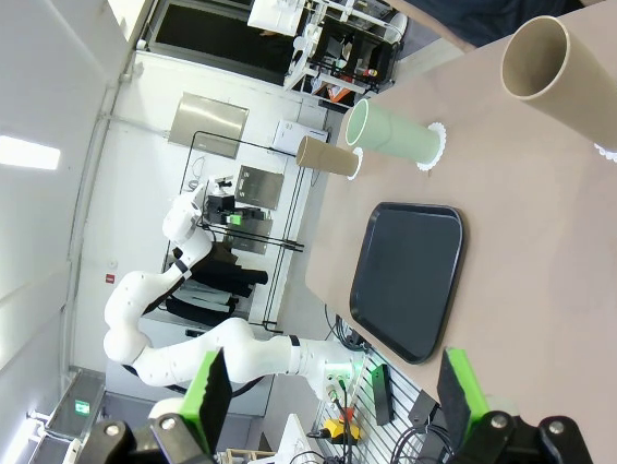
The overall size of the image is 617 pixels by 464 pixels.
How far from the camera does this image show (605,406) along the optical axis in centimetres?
27.5

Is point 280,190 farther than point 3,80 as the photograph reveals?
Yes

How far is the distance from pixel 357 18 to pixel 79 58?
261.2cm

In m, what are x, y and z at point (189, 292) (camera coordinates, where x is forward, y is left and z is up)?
(4.216, 1.343, -0.667)

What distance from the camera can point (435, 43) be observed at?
2509 mm

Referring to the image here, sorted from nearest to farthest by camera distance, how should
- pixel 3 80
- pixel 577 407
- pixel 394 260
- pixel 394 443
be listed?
pixel 577 407 → pixel 394 260 → pixel 394 443 → pixel 3 80

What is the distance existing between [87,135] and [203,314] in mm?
2376

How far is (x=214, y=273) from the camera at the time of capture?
4216 mm

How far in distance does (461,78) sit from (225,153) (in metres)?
4.075

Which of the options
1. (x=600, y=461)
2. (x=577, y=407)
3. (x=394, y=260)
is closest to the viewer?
(x=600, y=461)

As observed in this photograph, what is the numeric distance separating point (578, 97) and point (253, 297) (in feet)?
15.141

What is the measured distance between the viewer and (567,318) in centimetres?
35.8

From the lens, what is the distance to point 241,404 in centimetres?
447.4

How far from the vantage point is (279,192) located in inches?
183.67

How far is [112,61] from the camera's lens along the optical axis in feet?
12.166

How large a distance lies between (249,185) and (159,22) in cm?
241.8

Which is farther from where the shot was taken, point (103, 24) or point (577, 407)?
point (103, 24)

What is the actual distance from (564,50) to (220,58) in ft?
15.612

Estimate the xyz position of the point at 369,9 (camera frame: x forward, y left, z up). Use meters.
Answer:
(3.325, -0.577, 2.156)

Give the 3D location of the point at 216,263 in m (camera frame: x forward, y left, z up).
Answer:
(4.224, 1.018, -0.345)

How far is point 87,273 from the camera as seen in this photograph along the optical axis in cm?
424.8

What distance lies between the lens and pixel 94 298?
4.288 meters
